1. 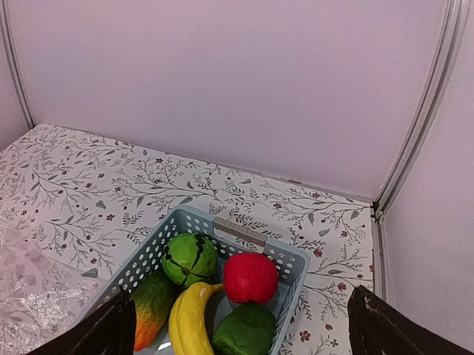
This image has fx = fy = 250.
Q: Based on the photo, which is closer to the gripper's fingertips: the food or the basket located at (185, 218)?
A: the food
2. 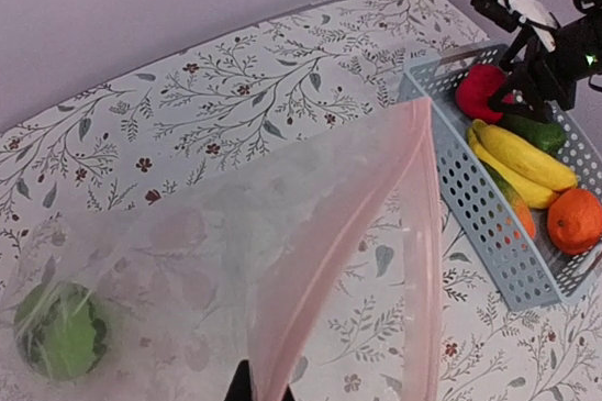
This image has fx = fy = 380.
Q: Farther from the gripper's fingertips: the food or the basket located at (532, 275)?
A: the food
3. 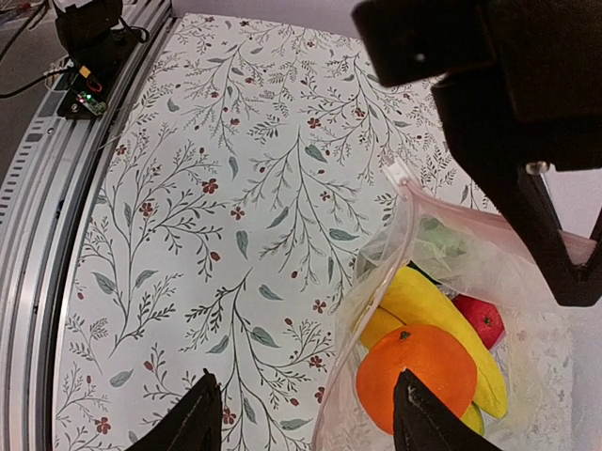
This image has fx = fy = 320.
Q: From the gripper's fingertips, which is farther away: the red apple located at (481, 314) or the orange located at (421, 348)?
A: the red apple
